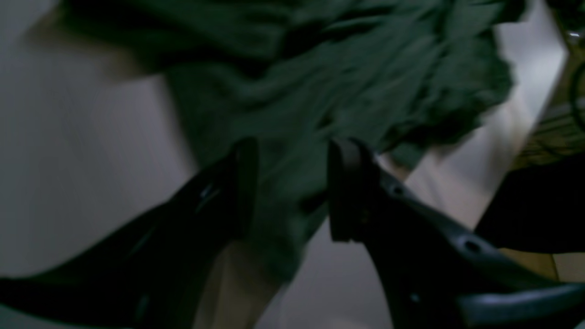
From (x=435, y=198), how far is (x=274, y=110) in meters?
0.207

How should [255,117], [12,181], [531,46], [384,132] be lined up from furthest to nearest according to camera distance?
[531,46] → [384,132] → [255,117] → [12,181]

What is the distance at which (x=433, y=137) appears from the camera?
28.8 cm

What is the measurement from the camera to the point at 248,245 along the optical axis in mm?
173

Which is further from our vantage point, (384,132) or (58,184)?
(384,132)

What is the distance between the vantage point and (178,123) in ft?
0.528

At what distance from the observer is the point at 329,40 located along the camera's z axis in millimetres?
238

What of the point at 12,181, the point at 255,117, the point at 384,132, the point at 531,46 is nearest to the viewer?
the point at 12,181

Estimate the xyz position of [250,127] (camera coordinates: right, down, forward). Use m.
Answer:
(-0.034, -0.028, 0.177)

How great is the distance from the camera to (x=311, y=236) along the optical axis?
0.650 feet

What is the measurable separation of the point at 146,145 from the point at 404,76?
261 mm

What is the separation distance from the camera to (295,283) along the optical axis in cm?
18.5

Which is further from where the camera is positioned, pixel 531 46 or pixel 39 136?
pixel 531 46

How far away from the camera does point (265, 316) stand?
171 mm

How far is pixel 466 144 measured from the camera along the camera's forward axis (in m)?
0.326

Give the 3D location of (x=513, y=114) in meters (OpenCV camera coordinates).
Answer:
(0.365, -0.088, 0.414)

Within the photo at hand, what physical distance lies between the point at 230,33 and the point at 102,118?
0.340 feet

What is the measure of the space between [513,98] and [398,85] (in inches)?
11.98

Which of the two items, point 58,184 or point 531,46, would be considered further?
point 531,46

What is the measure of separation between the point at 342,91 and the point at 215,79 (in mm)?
115

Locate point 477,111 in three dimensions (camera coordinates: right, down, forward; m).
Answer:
(0.235, -0.072, 0.322)

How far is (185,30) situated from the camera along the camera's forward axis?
0.169 m

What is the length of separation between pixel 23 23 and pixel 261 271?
0.651 ft
